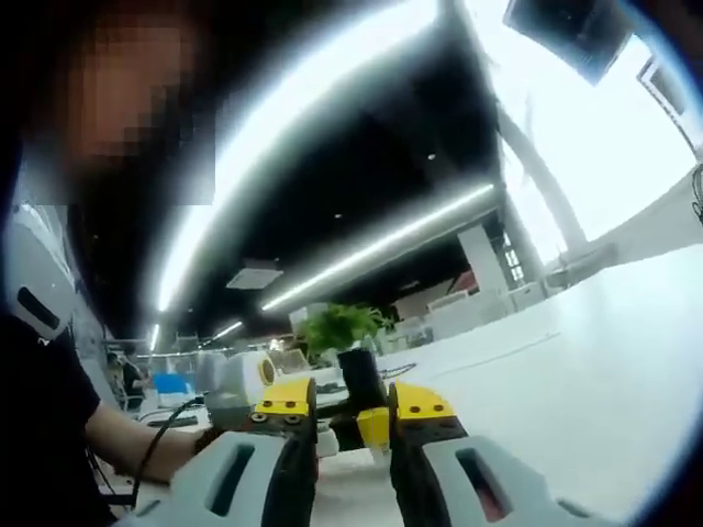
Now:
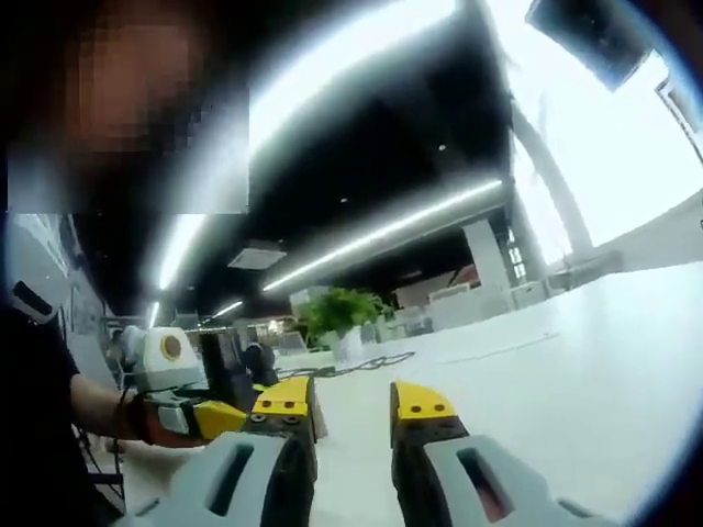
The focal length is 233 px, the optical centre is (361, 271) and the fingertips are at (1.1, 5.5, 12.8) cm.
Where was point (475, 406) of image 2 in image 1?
[476, 411]
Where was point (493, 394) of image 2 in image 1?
[495, 398]
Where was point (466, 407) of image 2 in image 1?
[466, 411]
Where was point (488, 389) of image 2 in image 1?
[489, 393]
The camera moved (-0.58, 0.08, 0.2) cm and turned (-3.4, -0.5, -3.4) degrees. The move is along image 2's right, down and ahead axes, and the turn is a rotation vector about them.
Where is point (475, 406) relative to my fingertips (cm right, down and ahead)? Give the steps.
In image 1: (476, 411)
Lens distortion: too large to triangulate
Estimated depth ≈ 22.4 cm
Right of the camera ≈ 13.8 cm
Down from the camera ≈ 16.5 cm
Offset = (right, down, depth) − fingertips = (13.8, 16.5, 22.4) − (1.1, 5.5, 12.8) = (12.7, 11.0, 9.6) cm
Between the fingers? no
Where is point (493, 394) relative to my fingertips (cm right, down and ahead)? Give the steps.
In image 1: (495, 398)
Lens distortion: too large to triangulate
Estimated depth ≈ 23.4 cm
Right of the camera ≈ 17.0 cm
Down from the camera ≈ 15.9 cm
Offset = (right, down, depth) − fingertips = (17.0, 15.9, 23.4) − (1.1, 5.5, 12.8) = (15.9, 10.4, 10.6) cm
Between the fingers? no
